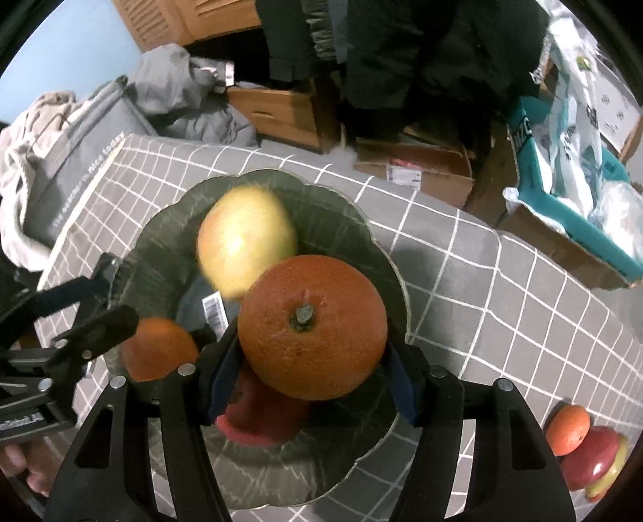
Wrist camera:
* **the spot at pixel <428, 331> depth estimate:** 15 cm
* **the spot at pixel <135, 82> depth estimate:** 40 cm
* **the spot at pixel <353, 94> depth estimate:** 32 cm
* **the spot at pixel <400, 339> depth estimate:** 9 cm
